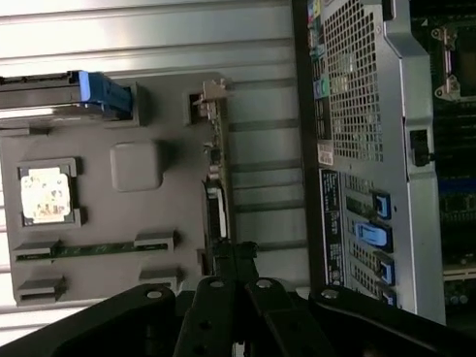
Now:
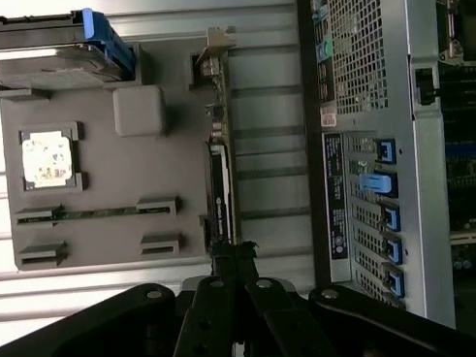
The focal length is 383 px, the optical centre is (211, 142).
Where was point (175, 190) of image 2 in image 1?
[173, 224]
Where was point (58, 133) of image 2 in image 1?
[57, 169]
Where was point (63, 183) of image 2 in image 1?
[61, 219]
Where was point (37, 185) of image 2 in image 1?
[35, 221]
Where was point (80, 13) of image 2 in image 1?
[77, 73]
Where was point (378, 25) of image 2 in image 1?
[374, 80]
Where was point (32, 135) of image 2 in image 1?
[30, 171]
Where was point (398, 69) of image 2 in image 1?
[393, 129]
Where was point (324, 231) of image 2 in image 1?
[321, 264]
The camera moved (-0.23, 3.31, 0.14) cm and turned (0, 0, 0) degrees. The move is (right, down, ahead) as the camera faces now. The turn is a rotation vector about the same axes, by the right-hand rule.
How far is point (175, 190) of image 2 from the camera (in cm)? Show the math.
Same point in image 1: (173, 224)
Lens distortion: small
Without the rotation = (173, 224) rotated by (0, 0, 0) degrees = (173, 224)
Shift in y = 224 - 190 = 34 px
Pixels from centre = 224 - 142 = 82 px
Depth = (focal length × move down - pixels from centre × move ahead) / shift = (383 × 3.31 - 82 × 0.14) / 34 = (1267.73 - 11.48) / 34 = 1256.25 / 34 = 36.9 cm
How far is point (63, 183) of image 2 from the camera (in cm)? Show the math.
Same point in image 1: (61, 219)
Lens distortion: small
Without the rotation = (61, 219) rotated by (0, 0, 0) degrees = (61, 219)
Shift in y = 219 - 183 = 36 px
Pixels from centre = 219 - 142 = 77 px
Depth = (focal length × move down - pixels from centre × move ahead) / shift = (383 × 3.31 - 77 × 0.14) / 36 = (1267.73 - 10.78) / 36 = 1256.95 / 36 = 34.9 cm
